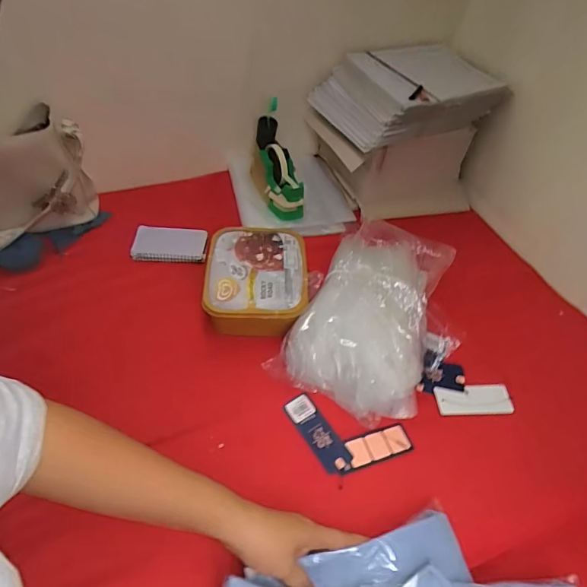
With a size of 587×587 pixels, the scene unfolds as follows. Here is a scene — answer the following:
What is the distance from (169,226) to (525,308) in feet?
2.343

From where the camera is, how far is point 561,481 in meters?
0.616

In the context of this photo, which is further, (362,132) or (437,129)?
(362,132)

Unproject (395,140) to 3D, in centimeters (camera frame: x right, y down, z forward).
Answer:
(19.9, -30.0, 83.0)

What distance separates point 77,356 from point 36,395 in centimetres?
29.0

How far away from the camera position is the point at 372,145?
32.04 inches

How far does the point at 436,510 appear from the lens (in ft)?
1.754

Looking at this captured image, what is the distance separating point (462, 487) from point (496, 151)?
0.782 meters

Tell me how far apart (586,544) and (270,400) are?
1.535 feet

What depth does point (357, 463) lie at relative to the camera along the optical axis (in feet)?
1.958

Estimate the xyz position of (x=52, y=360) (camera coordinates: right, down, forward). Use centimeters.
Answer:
(-37.7, 10.4, 66.4)

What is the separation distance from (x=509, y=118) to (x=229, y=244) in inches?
27.24

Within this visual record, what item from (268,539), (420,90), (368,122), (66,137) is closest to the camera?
(268,539)

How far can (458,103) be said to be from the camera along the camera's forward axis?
84.0 cm

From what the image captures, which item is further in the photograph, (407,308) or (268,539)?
(407,308)

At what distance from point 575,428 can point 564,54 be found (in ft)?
2.220

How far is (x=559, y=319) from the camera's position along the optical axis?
2.632ft

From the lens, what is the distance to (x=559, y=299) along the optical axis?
0.835m

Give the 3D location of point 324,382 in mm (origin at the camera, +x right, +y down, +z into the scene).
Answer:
(48, 138, 656)

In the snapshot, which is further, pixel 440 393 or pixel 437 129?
pixel 437 129

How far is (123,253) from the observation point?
806mm

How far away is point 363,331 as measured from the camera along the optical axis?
641 mm

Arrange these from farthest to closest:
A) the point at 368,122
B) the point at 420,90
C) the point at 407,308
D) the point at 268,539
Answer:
the point at 368,122, the point at 420,90, the point at 407,308, the point at 268,539
